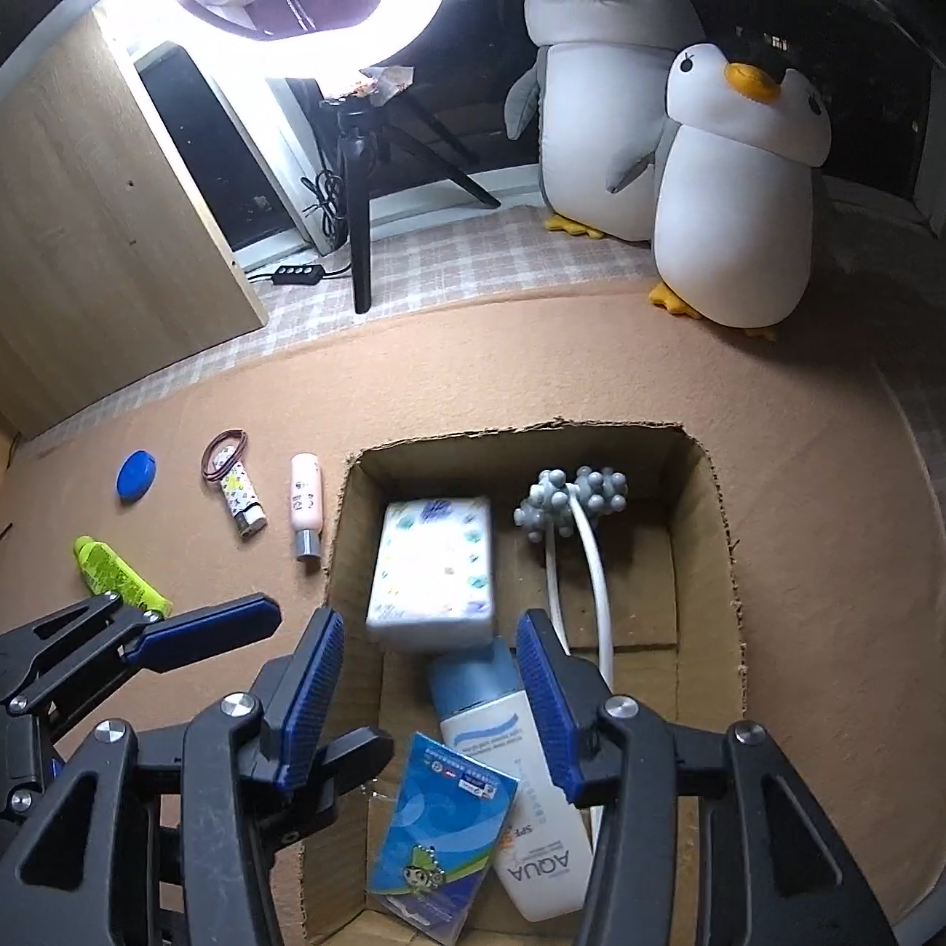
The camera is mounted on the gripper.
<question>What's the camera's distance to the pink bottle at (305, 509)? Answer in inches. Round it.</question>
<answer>11 inches.</answer>
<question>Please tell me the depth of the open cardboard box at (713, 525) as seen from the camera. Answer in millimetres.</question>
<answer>160 millimetres.</answer>
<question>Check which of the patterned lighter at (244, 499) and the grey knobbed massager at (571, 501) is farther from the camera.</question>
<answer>The patterned lighter.</answer>
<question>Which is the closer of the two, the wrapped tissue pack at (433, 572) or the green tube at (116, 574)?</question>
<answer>The wrapped tissue pack.</answer>
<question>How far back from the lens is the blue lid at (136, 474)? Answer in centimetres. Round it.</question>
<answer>35 centimetres.</answer>
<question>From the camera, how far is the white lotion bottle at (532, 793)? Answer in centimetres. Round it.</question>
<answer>16 centimetres.</answer>
